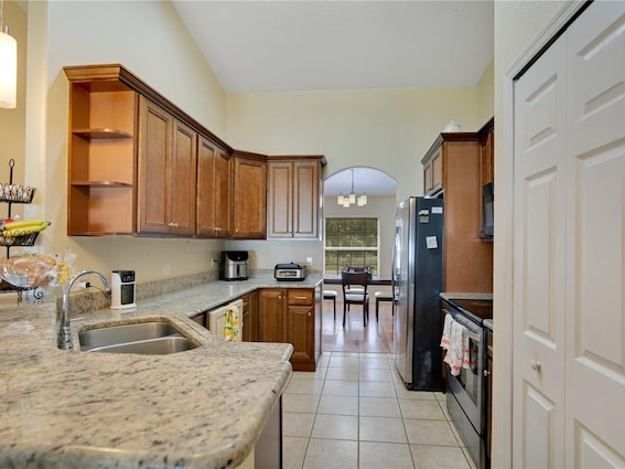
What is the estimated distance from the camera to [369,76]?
385cm

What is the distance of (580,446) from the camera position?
978 mm

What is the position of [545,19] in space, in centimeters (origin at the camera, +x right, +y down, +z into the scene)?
(86, -80, 117)

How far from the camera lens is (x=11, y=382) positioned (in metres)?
0.72

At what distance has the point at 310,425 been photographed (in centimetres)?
242

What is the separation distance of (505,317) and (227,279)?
10.1 ft

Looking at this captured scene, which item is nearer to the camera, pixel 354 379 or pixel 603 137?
pixel 603 137

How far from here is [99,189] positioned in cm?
210

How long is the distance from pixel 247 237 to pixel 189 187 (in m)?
1.18

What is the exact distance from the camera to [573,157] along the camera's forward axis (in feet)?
3.34

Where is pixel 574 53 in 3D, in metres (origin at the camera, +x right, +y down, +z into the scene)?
(0.85, -0.59, 1.02)

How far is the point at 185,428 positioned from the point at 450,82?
4393 millimetres

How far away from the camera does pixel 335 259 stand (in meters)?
8.67

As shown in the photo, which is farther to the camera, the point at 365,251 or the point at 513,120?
the point at 365,251

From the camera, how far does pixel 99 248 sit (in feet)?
7.28

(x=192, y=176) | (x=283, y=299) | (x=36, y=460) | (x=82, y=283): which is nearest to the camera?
(x=36, y=460)

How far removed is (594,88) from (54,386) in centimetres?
158

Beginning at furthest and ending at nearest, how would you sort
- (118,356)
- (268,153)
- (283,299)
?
1. (268,153)
2. (283,299)
3. (118,356)

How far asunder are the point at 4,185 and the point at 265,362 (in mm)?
1756

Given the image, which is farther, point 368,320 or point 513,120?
point 368,320

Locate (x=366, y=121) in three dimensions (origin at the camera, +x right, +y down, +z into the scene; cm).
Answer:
(69, -143, 411)

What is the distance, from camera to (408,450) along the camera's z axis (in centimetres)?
212

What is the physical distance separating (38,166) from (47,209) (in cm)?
25
